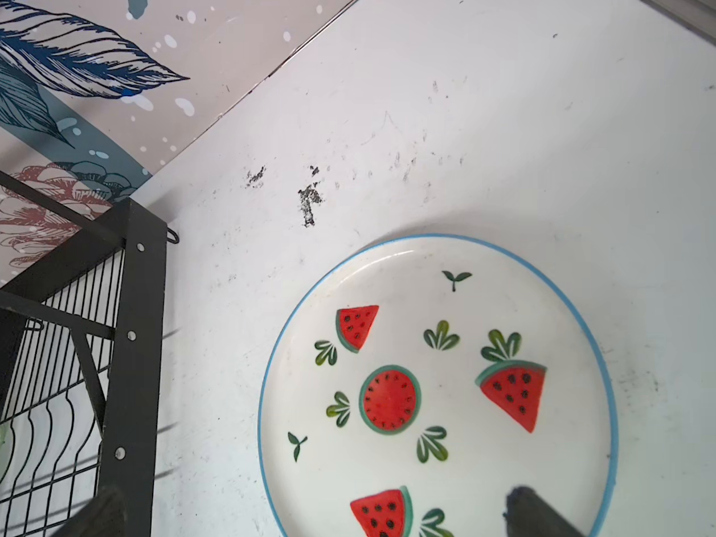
- the white plate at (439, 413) fingertip range (centimeters): 15
